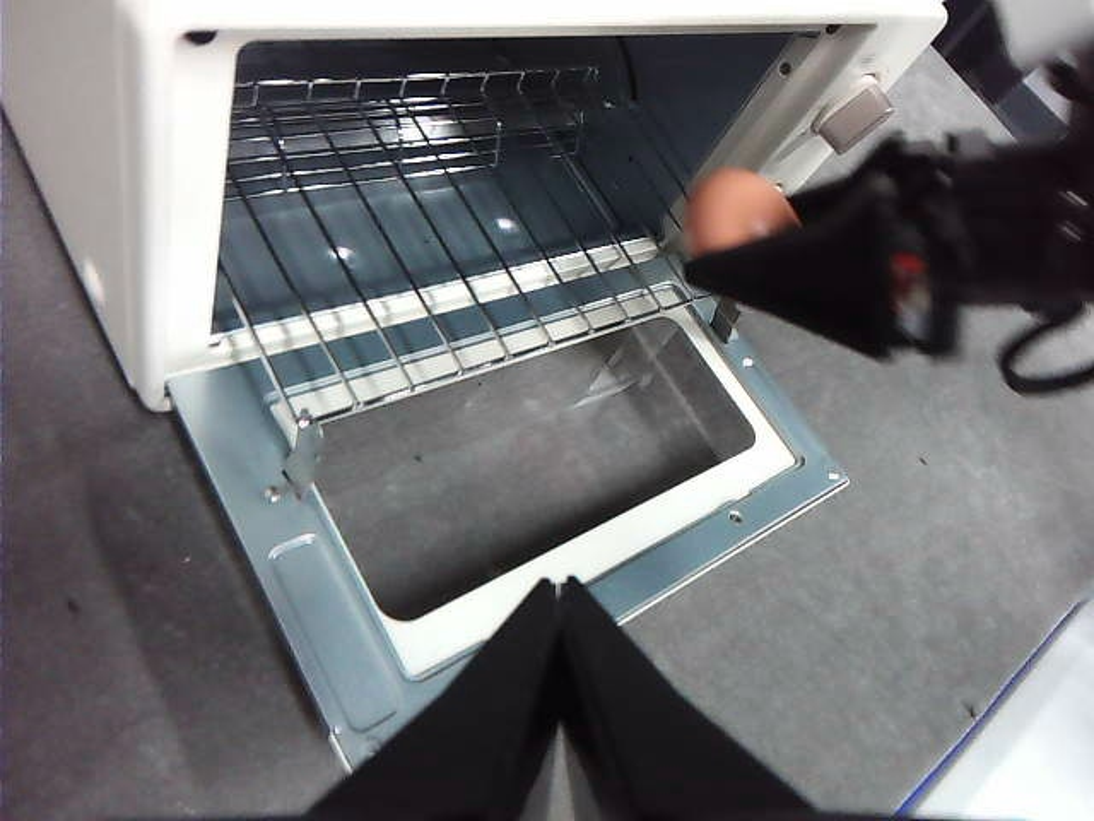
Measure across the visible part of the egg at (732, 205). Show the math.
Actual size ≈ 4.1 cm
Edge pixels: (685, 220), (778, 191)
Apparent size = √((778 − 685)² + (220 − 191)²) = 97 px
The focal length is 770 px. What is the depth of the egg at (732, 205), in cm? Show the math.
Depth = focal length × actual size / apparent size = 770 × 4.1 / 97 = 32.5 cm
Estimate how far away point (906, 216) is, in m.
0.281
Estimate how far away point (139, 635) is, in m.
0.287
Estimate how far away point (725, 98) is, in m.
0.404
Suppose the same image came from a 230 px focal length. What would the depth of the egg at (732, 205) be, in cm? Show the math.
Depth = focal length × actual size / apparent size = 230 × 4.1 / 97 = 9.7 cm
